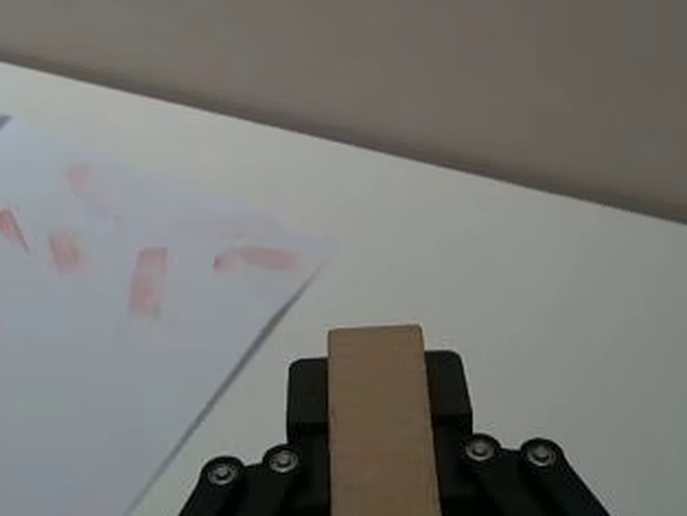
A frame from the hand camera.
<question>Is the paper seen at (29, 359) nearer to the camera than the stamp seen at (381, 451), or the other way round? Tell me briefly.</question>
<answer>Should be the stamp.</answer>
<question>Determine whether pixel (591, 265) is positioned at a distance of less than 30cm from the camera. Answer yes or no.</question>
<answer>no</answer>
<question>What's the distance from my viewpoint to pixel (683, 278)? Measure in cm. Tell me briefly.</question>
<answer>36.8cm from the camera.</answer>
<question>Tell me the distance from the viewpoint to pixel (556, 12). Measure in cm. Tell me briefly.</question>
<answer>Maybe 34.9cm.</answer>
<question>If I'm looking through this camera, how far away is pixel (289, 241)? Measure in cm. Tell me briefly.</question>
<answer>38.3cm from the camera.</answer>
<question>Depth of pixel (519, 204) from the viewer? Measure in cm. Answer in a sentence.</question>
<answer>I'd say 39.8cm.</answer>
